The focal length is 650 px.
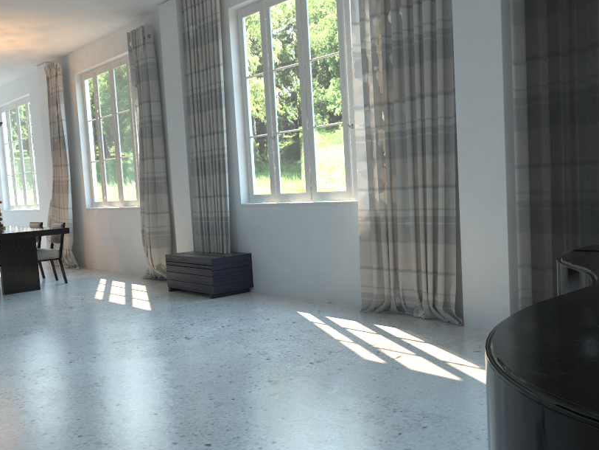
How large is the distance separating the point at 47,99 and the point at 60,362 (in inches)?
277

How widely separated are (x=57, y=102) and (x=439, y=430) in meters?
8.67

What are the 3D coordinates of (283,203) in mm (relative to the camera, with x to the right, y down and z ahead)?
(-158, -209, 6323)

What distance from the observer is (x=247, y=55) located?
264 inches

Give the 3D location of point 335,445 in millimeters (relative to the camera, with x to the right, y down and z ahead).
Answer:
(151, 920, 2715)

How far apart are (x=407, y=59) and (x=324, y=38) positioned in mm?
1161

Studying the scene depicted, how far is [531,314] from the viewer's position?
125 centimetres

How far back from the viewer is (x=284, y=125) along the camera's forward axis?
20.9 ft

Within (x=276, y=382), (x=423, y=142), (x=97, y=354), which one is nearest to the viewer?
(x=276, y=382)

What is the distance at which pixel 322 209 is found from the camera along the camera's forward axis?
5.92 metres

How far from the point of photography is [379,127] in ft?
17.1

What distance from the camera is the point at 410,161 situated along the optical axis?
5.00 meters

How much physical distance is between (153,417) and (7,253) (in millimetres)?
5279

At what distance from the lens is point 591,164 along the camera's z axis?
3.95 metres

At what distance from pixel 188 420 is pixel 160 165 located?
16.8ft

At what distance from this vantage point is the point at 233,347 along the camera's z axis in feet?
14.7

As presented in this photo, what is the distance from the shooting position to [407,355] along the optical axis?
159 inches

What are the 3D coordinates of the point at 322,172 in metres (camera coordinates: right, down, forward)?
(0.21, -0.48, 6.04)

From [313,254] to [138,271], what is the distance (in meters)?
3.54

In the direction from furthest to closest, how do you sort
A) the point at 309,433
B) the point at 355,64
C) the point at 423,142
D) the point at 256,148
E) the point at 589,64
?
1. the point at 256,148
2. the point at 355,64
3. the point at 423,142
4. the point at 589,64
5. the point at 309,433

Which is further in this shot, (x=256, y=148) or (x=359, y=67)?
(x=256, y=148)

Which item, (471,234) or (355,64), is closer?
(471,234)

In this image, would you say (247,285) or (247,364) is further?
(247,285)
